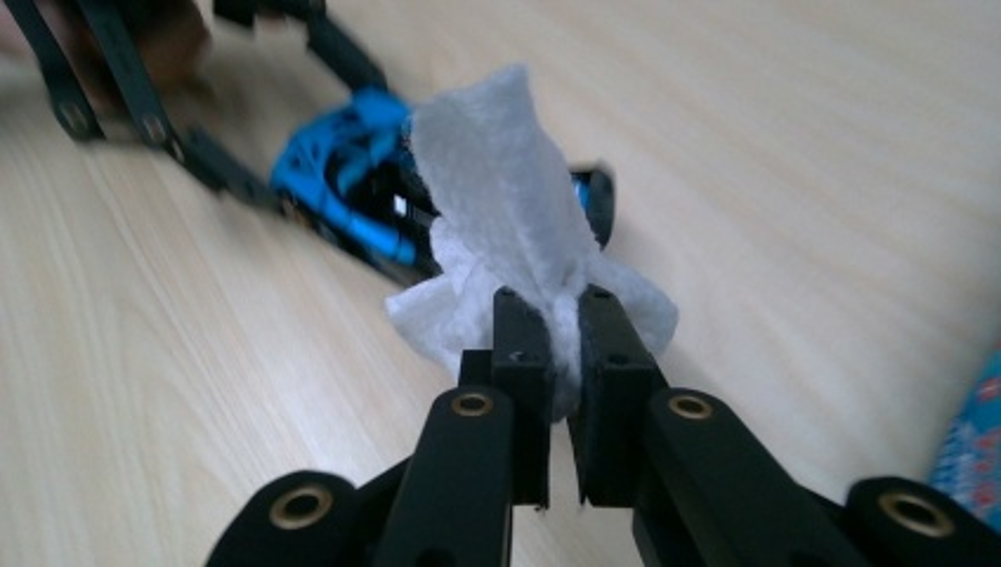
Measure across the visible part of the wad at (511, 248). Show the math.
Physical size ≈ 5.2 cm
Endpoints: (392, 324), (580, 205)
Apparent size = sqrt((580 - 392)^2 + (324 - 205)^2) = 222 px
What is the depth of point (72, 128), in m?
0.173
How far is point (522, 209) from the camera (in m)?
0.097
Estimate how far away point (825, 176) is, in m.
0.206
